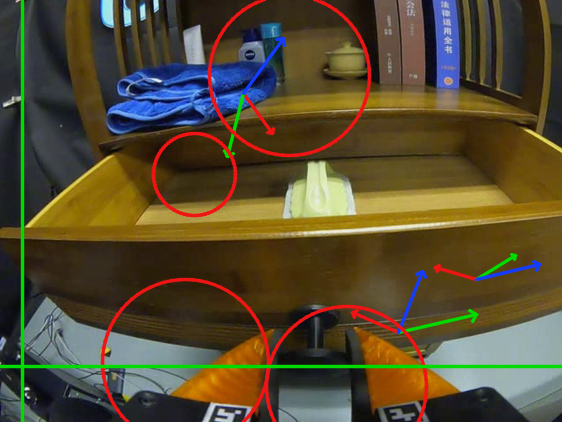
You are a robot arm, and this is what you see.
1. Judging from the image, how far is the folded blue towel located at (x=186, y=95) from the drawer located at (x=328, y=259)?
26.9 cm
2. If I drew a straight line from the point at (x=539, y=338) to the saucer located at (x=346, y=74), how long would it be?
112.1 cm
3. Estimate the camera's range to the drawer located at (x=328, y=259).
12.5 cm
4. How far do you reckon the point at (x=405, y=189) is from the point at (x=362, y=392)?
30.5 cm
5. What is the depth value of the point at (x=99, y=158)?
31.6 cm
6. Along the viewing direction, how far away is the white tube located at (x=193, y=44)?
44.9 cm
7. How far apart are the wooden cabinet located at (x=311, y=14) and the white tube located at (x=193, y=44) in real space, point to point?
24.4 cm
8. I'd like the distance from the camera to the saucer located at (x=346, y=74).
45.1 cm
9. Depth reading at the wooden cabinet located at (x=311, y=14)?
46.0 cm
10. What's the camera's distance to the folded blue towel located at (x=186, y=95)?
28.8 cm
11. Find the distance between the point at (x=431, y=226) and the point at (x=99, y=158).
37.2 cm
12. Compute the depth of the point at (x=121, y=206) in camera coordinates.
33.0 cm
